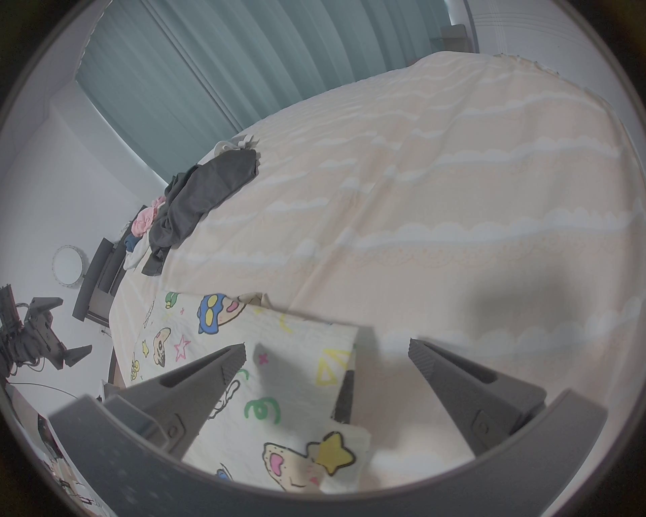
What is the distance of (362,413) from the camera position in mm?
83

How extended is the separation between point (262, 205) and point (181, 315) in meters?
0.185

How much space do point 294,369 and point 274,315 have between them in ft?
0.137

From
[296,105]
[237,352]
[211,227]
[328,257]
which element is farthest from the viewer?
[296,105]

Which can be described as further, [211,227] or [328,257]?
[211,227]

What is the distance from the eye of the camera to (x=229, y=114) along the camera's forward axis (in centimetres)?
109.1

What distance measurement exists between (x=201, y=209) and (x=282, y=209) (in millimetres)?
256

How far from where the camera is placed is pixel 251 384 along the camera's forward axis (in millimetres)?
80

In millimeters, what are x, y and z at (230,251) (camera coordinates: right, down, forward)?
(-127, -9, 224)

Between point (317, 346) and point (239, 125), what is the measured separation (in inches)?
69.57

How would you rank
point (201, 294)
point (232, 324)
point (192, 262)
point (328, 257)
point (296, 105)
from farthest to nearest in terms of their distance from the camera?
1. point (296, 105)
2. point (192, 262)
3. point (201, 294)
4. point (328, 257)
5. point (232, 324)

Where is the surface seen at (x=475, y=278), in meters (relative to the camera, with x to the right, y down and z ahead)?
(0.098, 0.013, 0.089)

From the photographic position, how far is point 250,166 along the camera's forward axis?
35.2 cm

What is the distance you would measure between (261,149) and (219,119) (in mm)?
1317

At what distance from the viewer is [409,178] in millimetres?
148

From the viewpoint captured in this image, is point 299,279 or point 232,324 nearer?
point 232,324

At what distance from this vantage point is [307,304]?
13.7 centimetres

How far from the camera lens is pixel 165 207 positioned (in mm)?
348

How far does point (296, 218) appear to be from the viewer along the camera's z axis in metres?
0.199

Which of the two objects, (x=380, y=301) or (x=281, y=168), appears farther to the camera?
(x=281, y=168)

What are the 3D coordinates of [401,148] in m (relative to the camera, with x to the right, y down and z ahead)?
(0.094, -0.131, 0.175)

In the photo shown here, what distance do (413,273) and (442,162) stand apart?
0.118 metres

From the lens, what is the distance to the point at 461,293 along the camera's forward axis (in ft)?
0.297
